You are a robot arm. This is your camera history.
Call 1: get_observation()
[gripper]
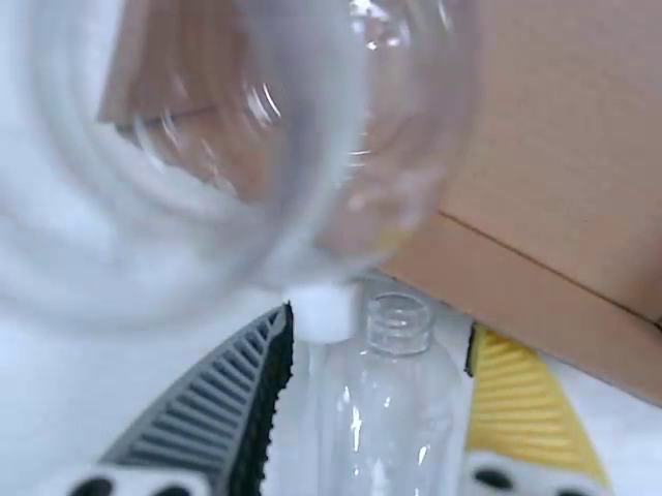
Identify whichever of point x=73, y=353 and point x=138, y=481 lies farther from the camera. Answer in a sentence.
My answer is point x=73, y=353.

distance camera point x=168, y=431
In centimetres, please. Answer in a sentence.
The camera is 8.7 cm from point x=168, y=431.

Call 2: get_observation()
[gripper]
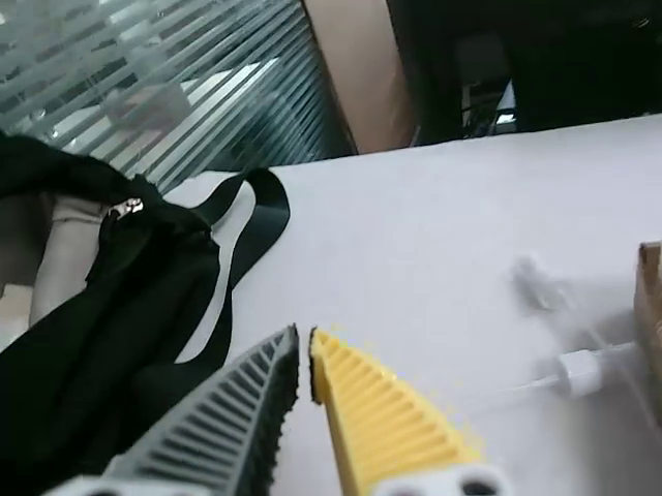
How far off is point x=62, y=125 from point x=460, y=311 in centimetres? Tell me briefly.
Estimated: 65.1 cm.

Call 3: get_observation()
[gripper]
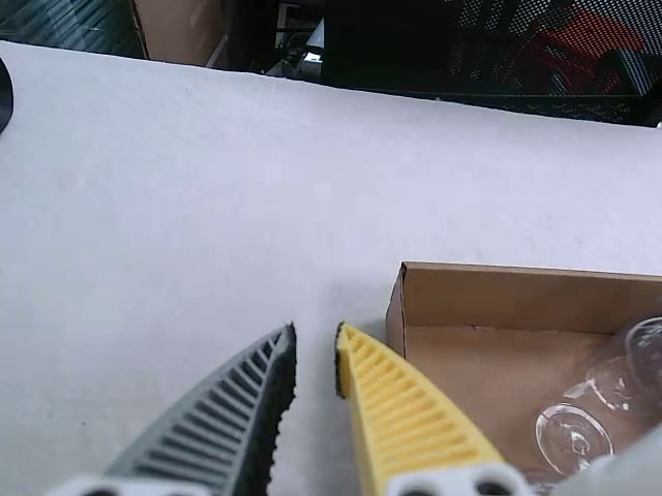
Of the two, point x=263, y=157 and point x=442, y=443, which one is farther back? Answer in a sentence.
Point x=263, y=157 lies farther out.

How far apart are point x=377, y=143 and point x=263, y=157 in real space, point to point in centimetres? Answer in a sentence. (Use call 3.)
I'd say 7.7 cm.

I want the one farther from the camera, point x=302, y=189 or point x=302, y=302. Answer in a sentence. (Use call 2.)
Point x=302, y=189 is the more distant one.

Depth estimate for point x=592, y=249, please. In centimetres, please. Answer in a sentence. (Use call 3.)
Its depth is about 29.2 cm.

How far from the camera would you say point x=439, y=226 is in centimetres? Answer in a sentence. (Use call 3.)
The depth is 28.7 cm.

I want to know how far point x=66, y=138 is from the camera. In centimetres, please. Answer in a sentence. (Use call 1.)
Point x=66, y=138 sits about 15.7 cm away.

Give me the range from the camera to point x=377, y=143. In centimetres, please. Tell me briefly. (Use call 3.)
Somewhere near 31.4 cm.

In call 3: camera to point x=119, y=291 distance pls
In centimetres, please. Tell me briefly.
Estimated at 23.8 cm.

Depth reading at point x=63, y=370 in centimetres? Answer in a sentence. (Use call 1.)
It's 17.3 cm away.

